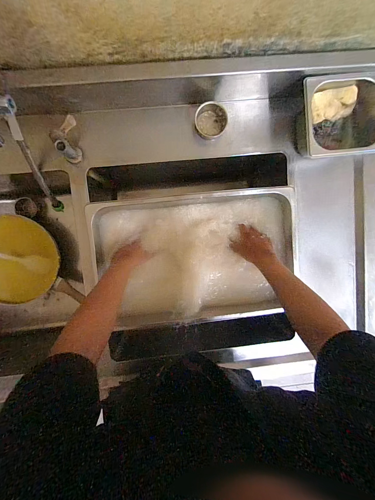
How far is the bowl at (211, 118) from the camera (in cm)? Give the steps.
Edge pixels: (211, 101), (211, 139)
Real size ≈ 8.9 cm
Size in pixels = 139 - 101 = 38 px
Focal length ≈ 240 px
Distance from the camera = focal length · real size / size in pixels = 240 · 8.9 / 38 = 56.2 cm
